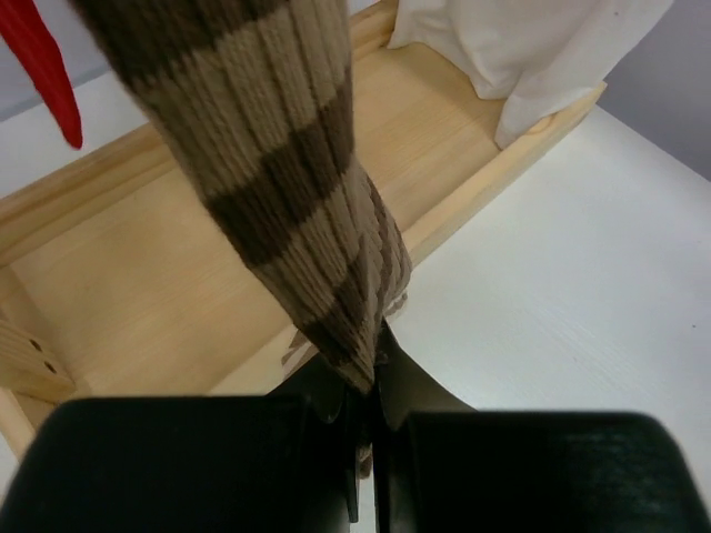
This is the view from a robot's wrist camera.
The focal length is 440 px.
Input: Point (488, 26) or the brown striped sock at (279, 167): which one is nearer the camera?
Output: brown striped sock at (279, 167)
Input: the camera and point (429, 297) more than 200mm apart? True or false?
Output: true
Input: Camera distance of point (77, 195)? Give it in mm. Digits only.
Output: 349
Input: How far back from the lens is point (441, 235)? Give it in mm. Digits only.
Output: 372
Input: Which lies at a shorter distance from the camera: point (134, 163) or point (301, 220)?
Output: point (301, 220)
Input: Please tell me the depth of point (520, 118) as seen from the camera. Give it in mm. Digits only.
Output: 417
